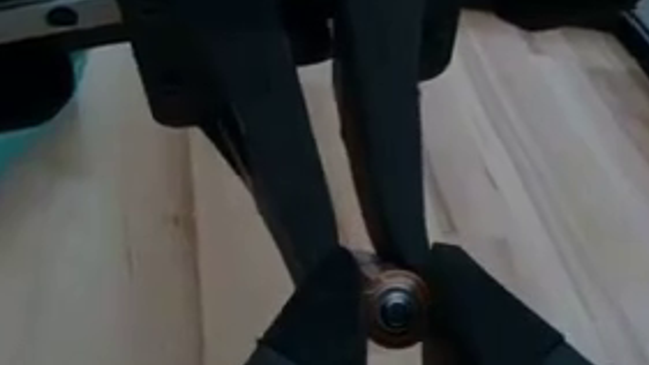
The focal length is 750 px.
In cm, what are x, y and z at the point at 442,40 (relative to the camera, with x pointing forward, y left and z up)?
(17.4, -2.7, 3.3)

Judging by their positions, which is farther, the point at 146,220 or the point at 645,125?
the point at 645,125

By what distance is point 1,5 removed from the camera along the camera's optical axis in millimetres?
155

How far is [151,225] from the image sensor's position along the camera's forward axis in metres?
0.362

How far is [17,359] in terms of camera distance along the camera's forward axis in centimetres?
29.3

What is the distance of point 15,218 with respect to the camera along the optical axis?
13.44 inches

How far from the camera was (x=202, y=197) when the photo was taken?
1.261 feet

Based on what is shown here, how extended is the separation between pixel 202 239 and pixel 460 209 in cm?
15.5

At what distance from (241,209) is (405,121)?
262 mm

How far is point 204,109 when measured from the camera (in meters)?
0.173

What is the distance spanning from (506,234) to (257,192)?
32.0cm

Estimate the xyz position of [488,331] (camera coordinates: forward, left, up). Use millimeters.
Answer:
(78, -17, -15)

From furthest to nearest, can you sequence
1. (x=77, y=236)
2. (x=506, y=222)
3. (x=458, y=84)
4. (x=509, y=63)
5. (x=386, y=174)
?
(x=509, y=63)
(x=458, y=84)
(x=506, y=222)
(x=77, y=236)
(x=386, y=174)

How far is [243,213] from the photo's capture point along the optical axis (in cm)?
38.5

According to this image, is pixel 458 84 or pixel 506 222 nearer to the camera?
pixel 506 222

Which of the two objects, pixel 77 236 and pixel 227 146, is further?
pixel 77 236

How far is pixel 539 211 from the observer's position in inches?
17.91

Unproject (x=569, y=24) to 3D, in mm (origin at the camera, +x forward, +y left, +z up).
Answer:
(201, -65, 42)

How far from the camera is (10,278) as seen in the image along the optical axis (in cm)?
31.9

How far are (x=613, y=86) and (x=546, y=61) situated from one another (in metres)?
0.057

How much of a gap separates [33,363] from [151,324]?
50 millimetres

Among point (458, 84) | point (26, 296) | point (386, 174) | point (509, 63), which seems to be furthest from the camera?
point (509, 63)
